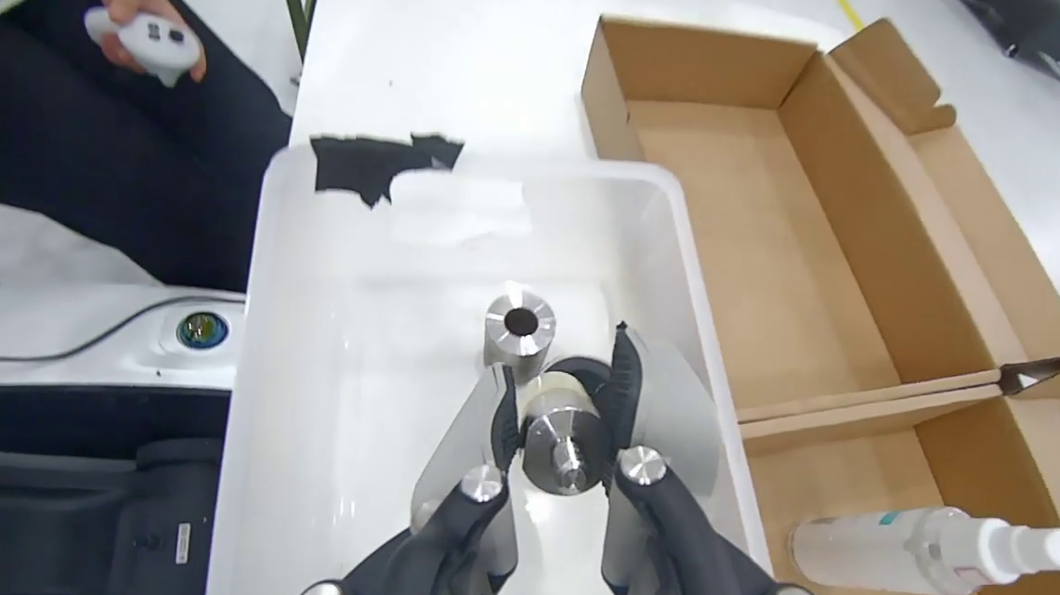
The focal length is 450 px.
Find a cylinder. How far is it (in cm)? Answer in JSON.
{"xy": [521, 324], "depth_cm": 23.9}
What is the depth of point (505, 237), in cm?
26.6
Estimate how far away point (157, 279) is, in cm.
52.3
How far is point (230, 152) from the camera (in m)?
0.513
